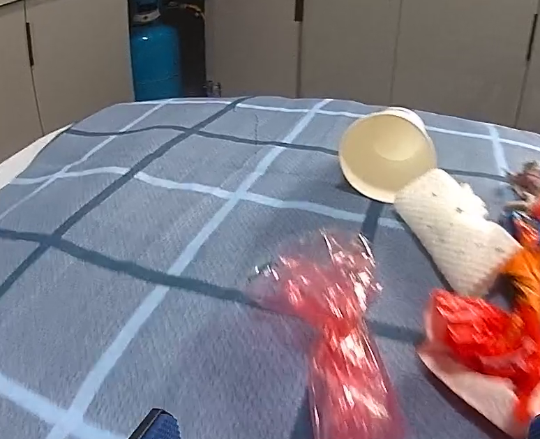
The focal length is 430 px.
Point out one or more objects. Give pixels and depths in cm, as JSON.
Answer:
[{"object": "red crumpled wrapper", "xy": [491, 352], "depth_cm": 15.7}, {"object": "blue gas cylinder", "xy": [156, 52], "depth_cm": 166.3}, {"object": "blue checked tablecloth", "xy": [86, 269], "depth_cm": 25.8}, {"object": "tipped white paper cup", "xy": [386, 153], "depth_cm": 30.9}, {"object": "white paper roll", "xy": [453, 234], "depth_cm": 23.6}, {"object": "red cellophane wrapper", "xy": [345, 352], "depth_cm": 15.3}]

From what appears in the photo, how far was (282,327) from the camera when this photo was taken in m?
0.21

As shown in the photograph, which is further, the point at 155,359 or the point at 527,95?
the point at 527,95

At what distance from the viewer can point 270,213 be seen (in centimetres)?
30.9

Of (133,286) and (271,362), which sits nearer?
(271,362)

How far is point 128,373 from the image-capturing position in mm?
189

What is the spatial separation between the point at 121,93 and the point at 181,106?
1123mm

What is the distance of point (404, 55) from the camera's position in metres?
1.29

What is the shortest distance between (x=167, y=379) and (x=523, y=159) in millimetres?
385

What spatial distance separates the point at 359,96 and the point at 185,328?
1.39 m

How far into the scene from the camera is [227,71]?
180.2 cm

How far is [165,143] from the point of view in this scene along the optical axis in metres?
0.42

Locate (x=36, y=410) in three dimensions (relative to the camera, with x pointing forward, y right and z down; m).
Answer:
(0.168, -0.115, 0.082)

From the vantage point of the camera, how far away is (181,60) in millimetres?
1854

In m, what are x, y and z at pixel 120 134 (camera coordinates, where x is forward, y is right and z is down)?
(0.470, -0.173, -0.101)

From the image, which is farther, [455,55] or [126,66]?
[126,66]

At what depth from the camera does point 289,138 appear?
0.43 meters

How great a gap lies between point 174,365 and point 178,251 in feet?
0.30
